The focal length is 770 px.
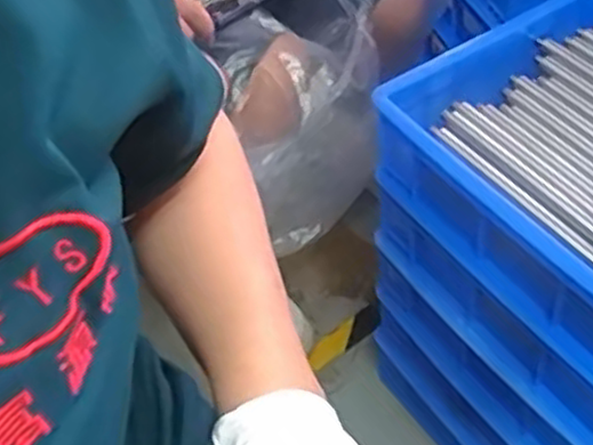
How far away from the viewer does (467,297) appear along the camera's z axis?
77.1 centimetres

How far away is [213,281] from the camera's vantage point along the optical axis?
0.363 m

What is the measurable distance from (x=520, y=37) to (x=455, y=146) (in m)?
0.184

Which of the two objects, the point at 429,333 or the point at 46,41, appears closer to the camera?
the point at 46,41

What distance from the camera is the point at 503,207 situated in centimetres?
60.9

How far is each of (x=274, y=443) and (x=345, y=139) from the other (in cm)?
59.4

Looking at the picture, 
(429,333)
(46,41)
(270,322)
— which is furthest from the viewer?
(429,333)

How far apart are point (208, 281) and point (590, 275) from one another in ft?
1.048

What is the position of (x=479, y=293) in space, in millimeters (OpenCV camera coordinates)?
(185, 72, 763)

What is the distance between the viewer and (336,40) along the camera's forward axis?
872 millimetres

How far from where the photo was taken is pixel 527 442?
2.579 feet

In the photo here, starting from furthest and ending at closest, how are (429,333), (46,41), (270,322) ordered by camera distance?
1. (429,333)
2. (270,322)
3. (46,41)

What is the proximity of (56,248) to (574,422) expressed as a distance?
0.599m

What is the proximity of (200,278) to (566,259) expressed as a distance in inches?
12.67

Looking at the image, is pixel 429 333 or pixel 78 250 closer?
pixel 78 250

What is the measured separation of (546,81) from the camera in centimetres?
73.8

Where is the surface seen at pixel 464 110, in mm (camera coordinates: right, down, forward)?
(158, -106, 703)

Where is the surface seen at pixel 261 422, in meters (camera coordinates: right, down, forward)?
(-0.014, 0.083, 0.328)

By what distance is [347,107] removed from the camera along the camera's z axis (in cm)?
83.9

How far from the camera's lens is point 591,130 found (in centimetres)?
69.1

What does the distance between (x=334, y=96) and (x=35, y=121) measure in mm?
636

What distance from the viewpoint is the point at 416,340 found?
881mm
